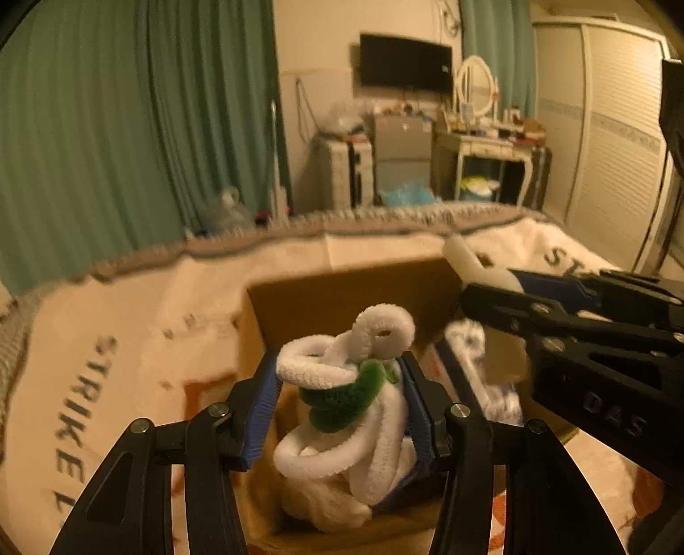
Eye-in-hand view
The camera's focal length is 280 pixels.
1. So which is further, the point at [136, 445] or the point at [466, 307]?
the point at [466, 307]
2. Along the viewing direction, how far away is the point at [340, 388] in millimetres? No need to be exact. Write numbers in words.
ninety-eight millimetres
3. Is it the case that the point at [540, 191] is closer to the camera than the point at [522, 420]? Write 1 for yes and 0 for no.
0
4. Between the point at [218, 221] and the point at [340, 388], how far is it in millimetres? No need to be exact. Write numbers in words.
one thousand five hundred sixty-four millimetres
5. Do you think the point at [220, 178] or the point at [218, 221] is closer to the camera?
the point at [218, 221]
